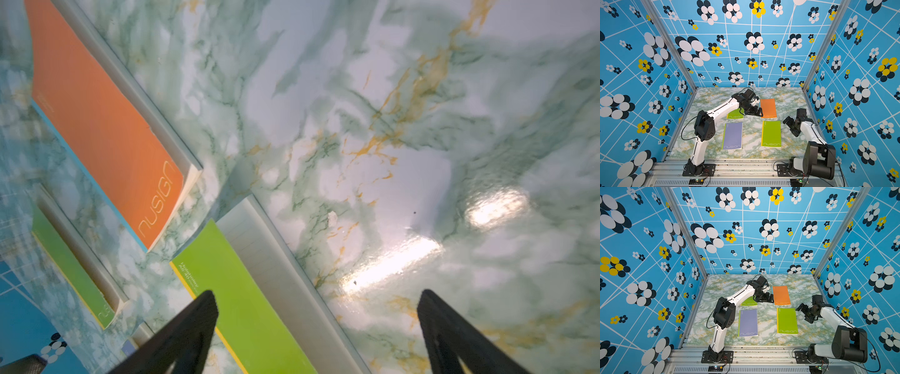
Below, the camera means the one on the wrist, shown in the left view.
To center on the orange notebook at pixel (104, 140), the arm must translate left.
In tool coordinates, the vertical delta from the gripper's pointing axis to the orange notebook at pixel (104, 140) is 0.035 metres up.
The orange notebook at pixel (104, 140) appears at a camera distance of 0.196 metres.
